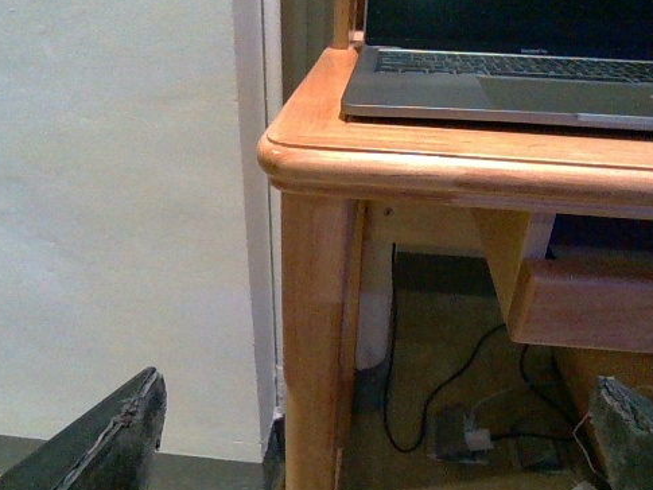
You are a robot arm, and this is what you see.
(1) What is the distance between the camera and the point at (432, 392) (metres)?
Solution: I'd estimate 1.224 m.
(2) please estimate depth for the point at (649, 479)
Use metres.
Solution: Its depth is about 0.082 m.
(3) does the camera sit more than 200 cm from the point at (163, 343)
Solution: no
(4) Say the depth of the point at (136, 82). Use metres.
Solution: I'd estimate 0.584 m.
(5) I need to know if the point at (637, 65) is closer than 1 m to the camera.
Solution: yes
